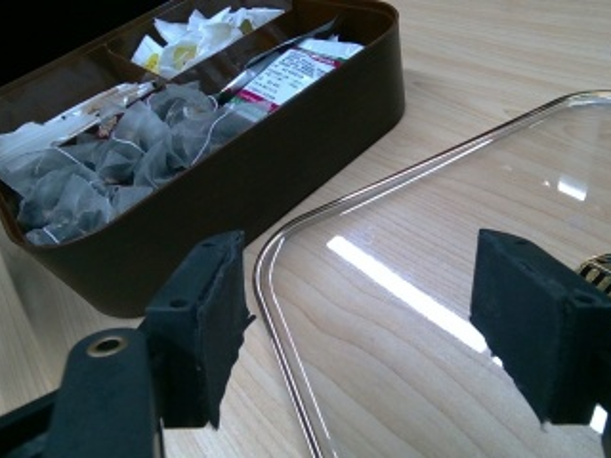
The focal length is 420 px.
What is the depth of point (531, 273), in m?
0.078
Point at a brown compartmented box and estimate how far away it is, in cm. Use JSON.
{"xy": [235, 193], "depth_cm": 21.5}
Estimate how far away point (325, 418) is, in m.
0.166
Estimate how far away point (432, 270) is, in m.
0.202
